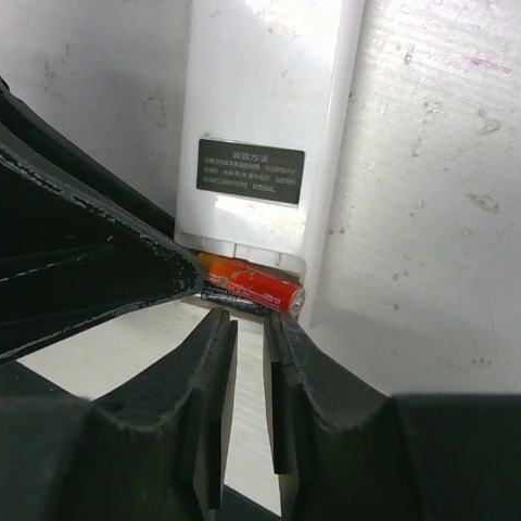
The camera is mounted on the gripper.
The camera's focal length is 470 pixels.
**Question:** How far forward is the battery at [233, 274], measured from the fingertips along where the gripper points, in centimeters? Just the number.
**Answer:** 1.8

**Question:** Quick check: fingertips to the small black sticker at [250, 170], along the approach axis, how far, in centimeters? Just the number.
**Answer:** 4.0

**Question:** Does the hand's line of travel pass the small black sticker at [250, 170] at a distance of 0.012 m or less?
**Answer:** Nope

